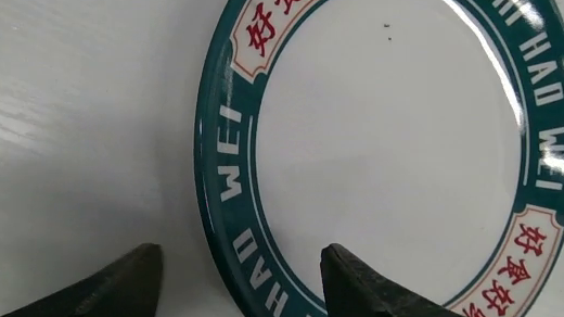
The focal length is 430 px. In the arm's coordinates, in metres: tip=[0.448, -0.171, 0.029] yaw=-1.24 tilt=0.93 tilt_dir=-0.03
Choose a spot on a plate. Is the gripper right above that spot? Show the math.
Plate: pixel (389, 108)
Spot straight below the gripper: (240, 253)
Error right in the image ≈ 0.071 m
Error up in the image ≈ 0.056 m
Image right, in the arm's axes = (cos(yaw), sin(yaw)) = (cos(-1.24), sin(-1.24)) = (0.325, -0.946)
Image up, in the arm's axes = (-sin(yaw), cos(yaw)) = (0.946, 0.325)
Move = error right × image right + error up × image up = 0.071 × (0.325, -0.946) + 0.056 × (0.946, 0.325) = (0.076, -0.049) m
Target = tip + move = (0.448, -0.171) + (0.076, -0.049) = (0.524, -0.220) m
Distance to move = √(0.076² + (-0.049)²) = 0.090 m
Lined up (within 0.02 m)? 0.090 ≥ 0.02, so no
